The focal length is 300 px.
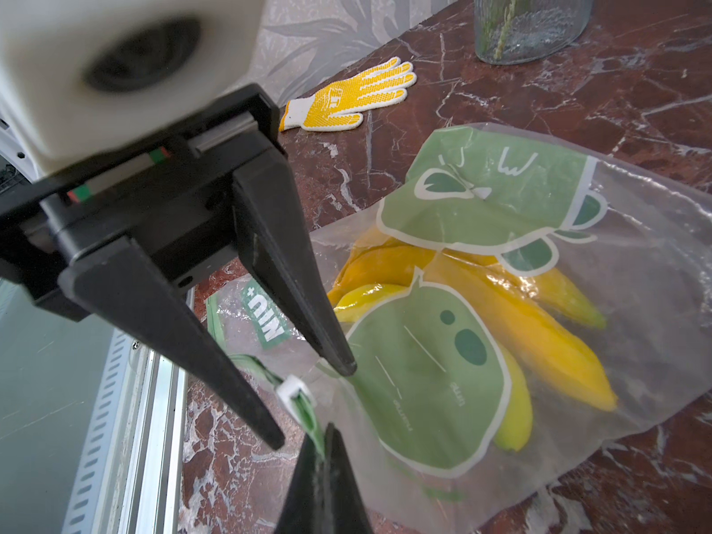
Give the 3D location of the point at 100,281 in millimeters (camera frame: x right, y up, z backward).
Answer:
(-69, -4, -73)

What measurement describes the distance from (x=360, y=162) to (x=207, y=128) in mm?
312

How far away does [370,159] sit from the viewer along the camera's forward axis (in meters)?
0.396

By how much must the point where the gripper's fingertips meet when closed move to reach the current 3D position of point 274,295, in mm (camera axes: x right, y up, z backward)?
(-28, 39, -43)

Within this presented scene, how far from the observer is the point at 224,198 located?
10.5 cm

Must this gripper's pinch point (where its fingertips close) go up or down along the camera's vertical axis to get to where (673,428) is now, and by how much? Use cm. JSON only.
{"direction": "down", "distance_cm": 3.0}

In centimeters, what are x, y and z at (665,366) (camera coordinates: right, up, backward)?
(18.0, -5.5, -19.9)

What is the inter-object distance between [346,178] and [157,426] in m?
0.335

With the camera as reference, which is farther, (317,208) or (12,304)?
(12,304)

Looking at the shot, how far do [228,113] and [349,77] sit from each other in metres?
0.521

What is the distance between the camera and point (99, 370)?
34.1cm

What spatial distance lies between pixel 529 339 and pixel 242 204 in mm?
167

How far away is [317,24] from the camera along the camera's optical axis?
1.831 feet

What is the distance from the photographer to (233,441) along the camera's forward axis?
24.7 centimetres

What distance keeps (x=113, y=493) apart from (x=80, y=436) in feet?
0.305

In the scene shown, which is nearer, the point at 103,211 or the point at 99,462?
the point at 103,211

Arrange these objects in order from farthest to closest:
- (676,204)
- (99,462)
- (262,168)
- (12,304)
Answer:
1. (12,304)
2. (99,462)
3. (676,204)
4. (262,168)

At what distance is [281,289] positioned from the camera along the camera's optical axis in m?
0.122

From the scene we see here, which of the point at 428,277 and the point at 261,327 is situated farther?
the point at 261,327

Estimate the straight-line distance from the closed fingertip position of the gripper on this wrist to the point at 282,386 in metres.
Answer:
0.020

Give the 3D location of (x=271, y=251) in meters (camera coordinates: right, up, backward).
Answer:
(-0.030, 0.005, -0.104)

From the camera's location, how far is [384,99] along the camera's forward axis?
17.97 inches

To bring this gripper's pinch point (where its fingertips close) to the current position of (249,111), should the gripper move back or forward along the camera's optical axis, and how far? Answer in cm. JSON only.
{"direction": "forward", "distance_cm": 2.0}

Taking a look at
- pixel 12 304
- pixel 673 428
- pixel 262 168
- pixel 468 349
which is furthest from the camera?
pixel 12 304

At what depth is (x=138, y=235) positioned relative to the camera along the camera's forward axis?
0.279 ft

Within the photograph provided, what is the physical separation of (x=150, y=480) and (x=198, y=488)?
0.056m

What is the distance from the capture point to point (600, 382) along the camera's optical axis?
0.171m
